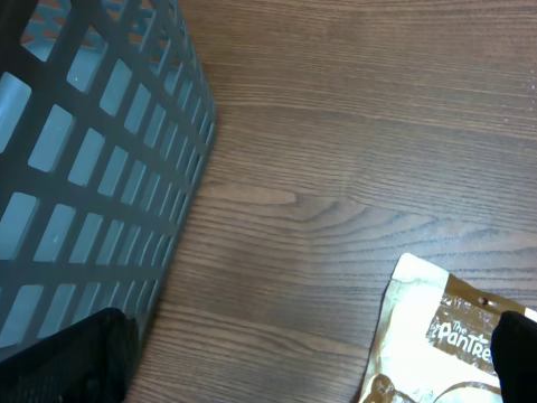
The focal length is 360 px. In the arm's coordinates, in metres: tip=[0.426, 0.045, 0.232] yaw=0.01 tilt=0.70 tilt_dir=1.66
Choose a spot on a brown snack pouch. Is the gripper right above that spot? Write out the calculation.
Brown snack pouch: at (431, 367)
Spot straight below the gripper: (319, 304)
Gap right in the image: about 0.095 m
Gap up in the image: about -0.050 m
Image right, in the arm's axes = (cos(yaw), sin(yaw)) = (cos(0.01), sin(0.01)) = (1.000, 0.010)
Image up, in the arm's axes = (-sin(yaw), cos(yaw)) = (-0.010, 1.000)
Move = gap right * image right + gap up * image up = 0.095 * (1.000, 0.010) + (-0.050) * (-0.010, 1.000) = (0.096, -0.049) m
Goal = tip + move = (0.426, 0.045) + (0.096, -0.049) = (0.522, -0.004) m
Length of the move = sqrt(0.096^2 + (-0.049)^2) = 0.108 m
Lined up (within 0.02 m)? 0.108 >= 0.02, so no
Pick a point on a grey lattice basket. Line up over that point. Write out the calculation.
Grey lattice basket: at (81, 108)
Spot straight below the gripper: (319, 304)
Gap right in the image: about -0.103 m
Gap up in the image: about 0.089 m
Image right, in the arm's axes = (cos(yaw), sin(yaw)) = (cos(0.01), sin(0.01)) = (1.000, 0.010)
Image up, in the arm's axes = (-sin(yaw), cos(yaw)) = (-0.010, 1.000)
Move = gap right * image right + gap up * image up = -0.103 * (1.000, 0.010) + 0.089 * (-0.010, 1.000) = (-0.104, 0.088) m
Goal = tip + move = (0.426, 0.045) + (-0.104, 0.088) = (0.322, 0.133) m
Length of the move = sqrt((-0.104)^2 + 0.088^2) = 0.136 m
Lined up before the move (within 0.02 m)? 0.136 >= 0.02, so no
